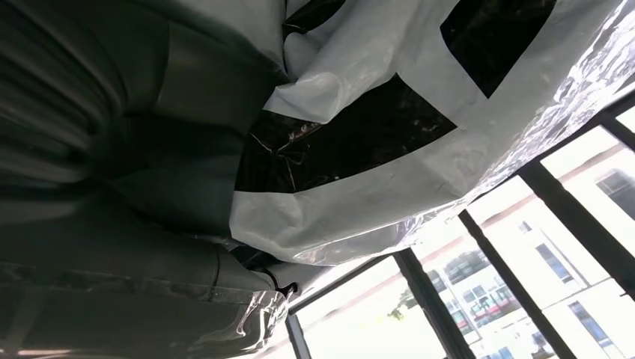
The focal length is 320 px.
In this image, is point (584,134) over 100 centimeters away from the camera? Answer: Yes
